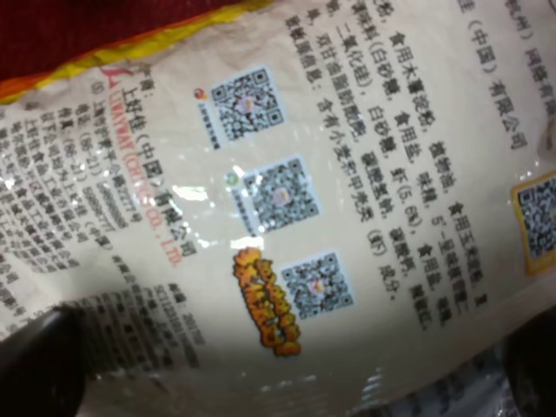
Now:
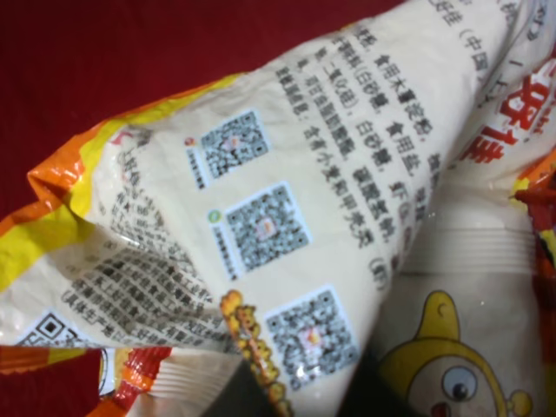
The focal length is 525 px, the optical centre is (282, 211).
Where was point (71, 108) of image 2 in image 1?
out of view
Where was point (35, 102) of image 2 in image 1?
out of view
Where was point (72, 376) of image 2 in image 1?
out of view
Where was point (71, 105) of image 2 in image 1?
out of view
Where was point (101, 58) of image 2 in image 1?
out of view
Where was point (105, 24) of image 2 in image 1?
out of view
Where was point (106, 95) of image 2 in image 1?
out of view
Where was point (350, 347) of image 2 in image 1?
moved
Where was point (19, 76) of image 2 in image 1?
out of view
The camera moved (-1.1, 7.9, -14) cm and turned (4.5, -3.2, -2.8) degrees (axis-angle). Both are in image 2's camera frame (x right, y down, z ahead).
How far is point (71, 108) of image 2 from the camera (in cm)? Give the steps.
Same point in image 1: out of view, so can't triangulate
Estimated depth ≈ 30.3 cm
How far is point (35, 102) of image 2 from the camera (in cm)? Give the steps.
Same point in image 1: out of view, so can't triangulate
Estimated depth ≈ 30.4 cm
